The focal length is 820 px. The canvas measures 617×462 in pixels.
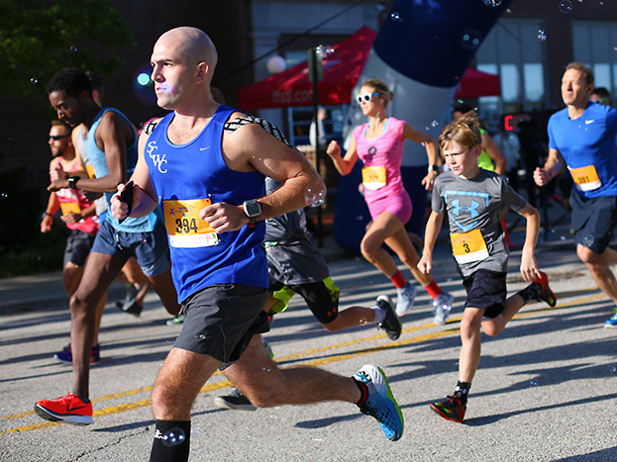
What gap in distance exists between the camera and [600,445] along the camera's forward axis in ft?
12.4

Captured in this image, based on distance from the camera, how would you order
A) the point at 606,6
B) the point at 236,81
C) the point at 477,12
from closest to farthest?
the point at 477,12
the point at 236,81
the point at 606,6

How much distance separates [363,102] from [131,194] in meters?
3.79

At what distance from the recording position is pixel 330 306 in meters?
5.29

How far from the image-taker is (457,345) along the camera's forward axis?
605 centimetres

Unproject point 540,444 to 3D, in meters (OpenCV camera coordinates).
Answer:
(1.10, 1.01, 3.86)

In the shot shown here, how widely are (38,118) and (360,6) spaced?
10055 millimetres

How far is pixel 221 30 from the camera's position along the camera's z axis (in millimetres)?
20576

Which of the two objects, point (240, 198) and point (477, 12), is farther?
point (477, 12)

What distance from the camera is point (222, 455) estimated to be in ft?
13.0

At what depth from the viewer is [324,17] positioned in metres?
20.6

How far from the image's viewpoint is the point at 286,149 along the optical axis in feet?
10.6

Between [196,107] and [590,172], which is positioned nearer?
[196,107]

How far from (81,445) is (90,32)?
31.8ft

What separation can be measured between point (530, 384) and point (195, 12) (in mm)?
17643

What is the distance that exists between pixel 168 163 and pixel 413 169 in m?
8.16

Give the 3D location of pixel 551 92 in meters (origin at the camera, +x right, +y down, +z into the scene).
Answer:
(8.91, -5.09, 30.00)

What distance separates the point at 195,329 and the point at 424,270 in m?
2.12

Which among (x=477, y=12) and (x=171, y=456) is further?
(x=477, y=12)

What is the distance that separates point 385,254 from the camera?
6992 millimetres

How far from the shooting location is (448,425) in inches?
167

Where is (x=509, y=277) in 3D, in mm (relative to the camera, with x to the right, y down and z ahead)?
(2173, 503, 8832)

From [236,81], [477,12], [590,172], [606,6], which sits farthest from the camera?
[606,6]
